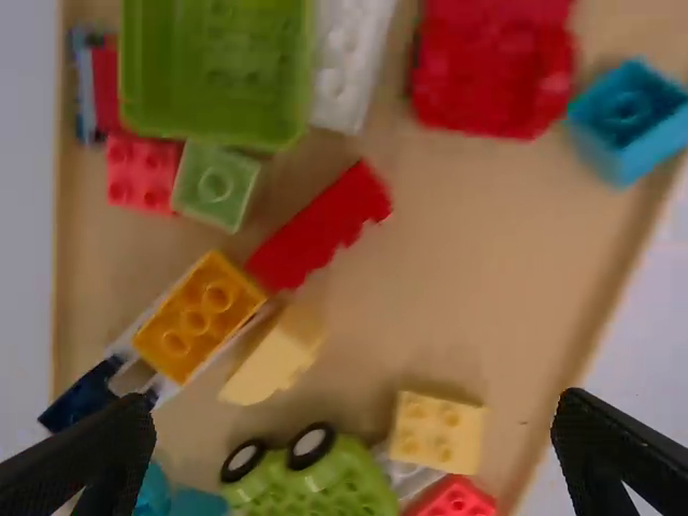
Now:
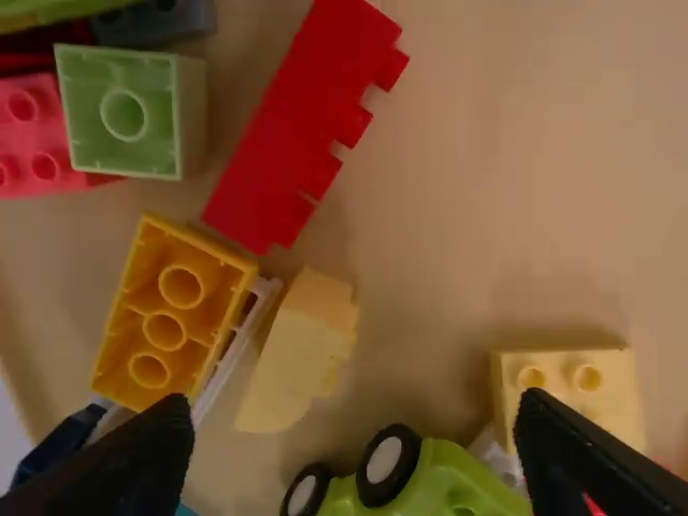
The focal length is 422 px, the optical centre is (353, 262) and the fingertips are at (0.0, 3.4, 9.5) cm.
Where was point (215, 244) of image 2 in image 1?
[247, 279]
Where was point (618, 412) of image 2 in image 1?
[465, 445]
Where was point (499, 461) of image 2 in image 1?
[385, 464]
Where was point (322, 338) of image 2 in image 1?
[293, 352]
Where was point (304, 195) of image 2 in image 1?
[312, 265]
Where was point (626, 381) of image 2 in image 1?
[474, 427]
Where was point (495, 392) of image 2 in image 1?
[393, 418]
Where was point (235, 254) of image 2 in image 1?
[257, 288]
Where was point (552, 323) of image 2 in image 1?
[442, 380]
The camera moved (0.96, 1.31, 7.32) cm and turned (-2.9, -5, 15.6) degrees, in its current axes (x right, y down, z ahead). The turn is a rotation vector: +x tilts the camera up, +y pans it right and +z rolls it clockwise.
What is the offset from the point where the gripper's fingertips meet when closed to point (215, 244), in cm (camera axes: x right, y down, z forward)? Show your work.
In image 1: (247, 279)
Lens distortion: small
Without the rotation = (247, 279) rotated by (2.9, 5, -15.6) degrees = (291, 280)
Disparity in x = 291 - 215 = 76 px
Pixels from centre = 291 - 353 = -62 px
Depth = (focal length · move right - pixels from centre · move ahead) / disparity = (422 · 0.96 - (-62) · 7.32) / 76 = (405.12 - (-453.84)) / 76 = 858.96 / 76 = 11.3 cm
Right of the camera = (x - centre x) · depth / focal length = (215 - 353) · 11.3 / 422 = -3.7 cm
Down from the camera = (y - centre y) · depth / focal length = (244 - 262) · 11.3 / 422 = -0.5 cm
From the fingertips = (right, down, depth) - fingertips = (-3.7, -0.5, 11.3) - (0.0, 3.4, 9.5) = (-3.7, -3.9, 1.8) cm
Between the fingers? no
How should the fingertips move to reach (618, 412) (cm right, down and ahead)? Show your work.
In image 1: (465, 445)
Lens distortion: small
Without the rotation = (465, 445) rotated by (2.9, 5, -15.6) degrees = (546, 384)
Disparity in x = 546 - 618 = -72 px
Pixels from centre = 546 - 353 = 193 px
Depth = (focal length · move right - pixels from centre · move ahead) / disparity = (422 · 0.96 - 193 · 7.32) / (-72) = (405.12 - 1412.76) / (-72) = -1007.64 / (-72) = 14.0 cm
Right of the camera ≈ 9.0 cm
Down from the camera ≈ 5.0 cm
From the fingertips = (right, down, depth) - fingertips = (9.0, 5.0, 14.0) - (0.0, 3.4, 9.5) = (9.0, 1.6, 4.5) cm
Between the fingers? no
